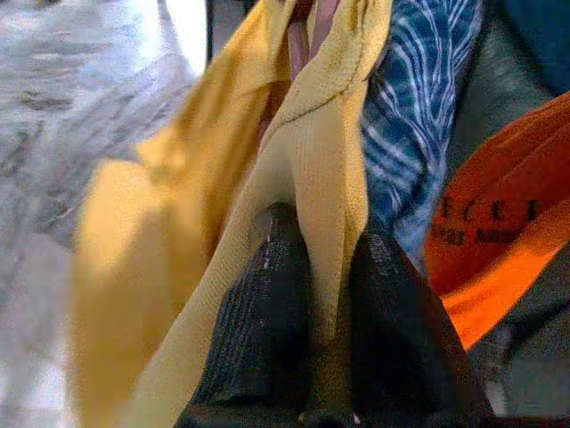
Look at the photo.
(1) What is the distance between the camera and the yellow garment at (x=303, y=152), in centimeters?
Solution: 8.0 cm
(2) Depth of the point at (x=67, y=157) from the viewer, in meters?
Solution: 1.000 m
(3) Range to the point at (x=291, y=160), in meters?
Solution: 0.085 m
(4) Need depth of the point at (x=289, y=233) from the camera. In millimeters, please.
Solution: 74 mm
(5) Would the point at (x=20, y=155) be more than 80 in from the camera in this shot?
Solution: no
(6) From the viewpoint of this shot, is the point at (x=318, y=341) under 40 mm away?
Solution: no
